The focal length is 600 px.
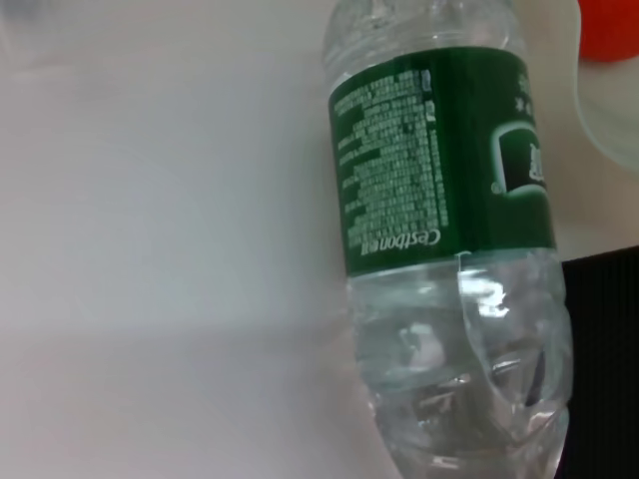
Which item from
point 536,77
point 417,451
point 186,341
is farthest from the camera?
point 536,77

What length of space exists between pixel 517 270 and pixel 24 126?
14.1 centimetres

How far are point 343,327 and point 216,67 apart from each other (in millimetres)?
94

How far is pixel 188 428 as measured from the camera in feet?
0.568

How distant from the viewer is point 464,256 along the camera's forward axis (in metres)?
0.149

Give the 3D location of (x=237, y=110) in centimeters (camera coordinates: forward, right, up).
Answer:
(19.7, -2.9, 4.3)

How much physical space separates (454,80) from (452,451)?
3.62 inches

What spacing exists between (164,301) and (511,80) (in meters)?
0.115

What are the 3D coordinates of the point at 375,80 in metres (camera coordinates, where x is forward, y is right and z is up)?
(0.162, 0.013, 0.043)

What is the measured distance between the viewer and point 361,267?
6.39 inches

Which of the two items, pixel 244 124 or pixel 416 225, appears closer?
pixel 416 225

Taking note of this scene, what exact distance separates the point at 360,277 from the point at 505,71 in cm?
6.6

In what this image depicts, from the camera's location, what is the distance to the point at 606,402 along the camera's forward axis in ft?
0.541

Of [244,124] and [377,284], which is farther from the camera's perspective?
[244,124]

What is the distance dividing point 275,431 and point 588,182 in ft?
0.515

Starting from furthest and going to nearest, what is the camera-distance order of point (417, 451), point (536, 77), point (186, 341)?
point (536, 77), point (186, 341), point (417, 451)

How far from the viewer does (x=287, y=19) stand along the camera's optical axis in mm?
210

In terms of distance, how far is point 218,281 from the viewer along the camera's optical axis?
0.604ft

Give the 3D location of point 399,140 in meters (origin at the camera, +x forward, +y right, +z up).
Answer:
(0.157, 0.019, 0.026)

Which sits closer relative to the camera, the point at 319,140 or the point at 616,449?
the point at 616,449

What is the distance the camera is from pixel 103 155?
17.9 centimetres

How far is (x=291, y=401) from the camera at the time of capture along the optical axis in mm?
185

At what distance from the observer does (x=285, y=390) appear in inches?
7.28
